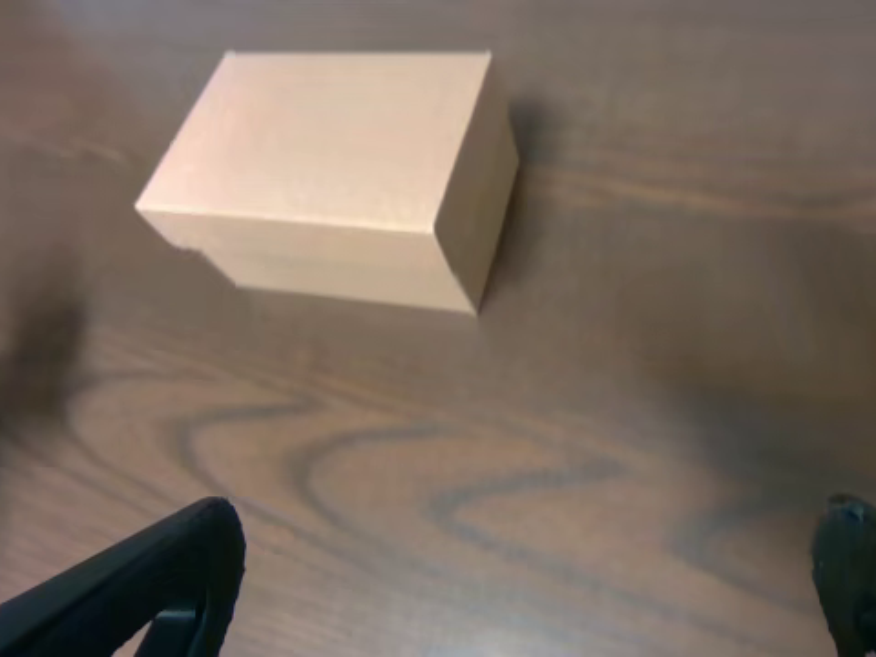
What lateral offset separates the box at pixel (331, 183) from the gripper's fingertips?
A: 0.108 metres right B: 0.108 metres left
B: 0.108 metres left
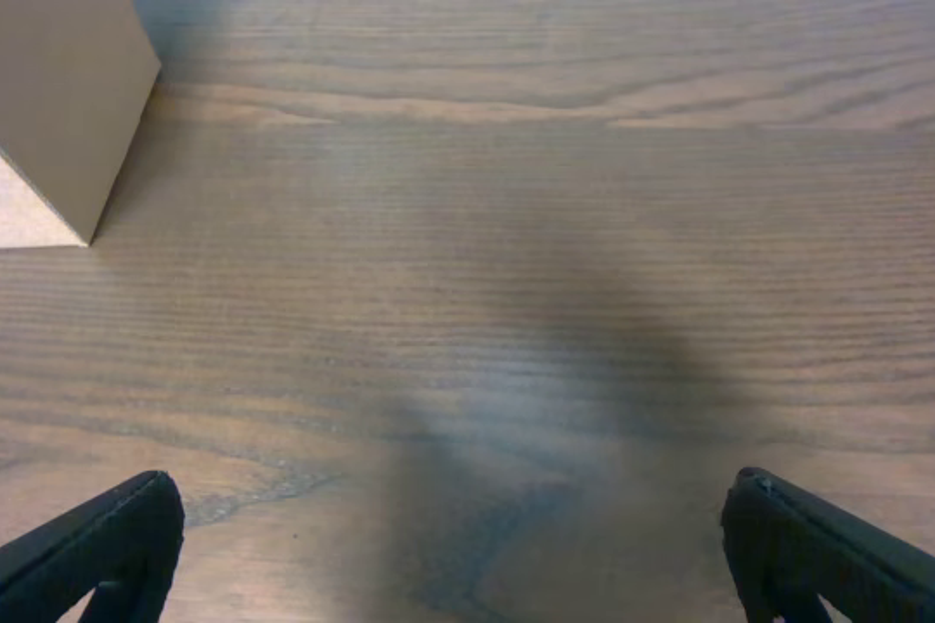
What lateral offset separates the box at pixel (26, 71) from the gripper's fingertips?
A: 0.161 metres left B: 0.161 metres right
A: 0.161 metres left
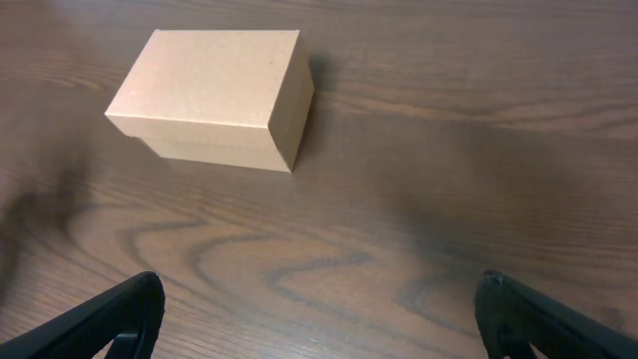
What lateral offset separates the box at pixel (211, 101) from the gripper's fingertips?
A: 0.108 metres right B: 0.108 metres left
B: 0.108 metres left
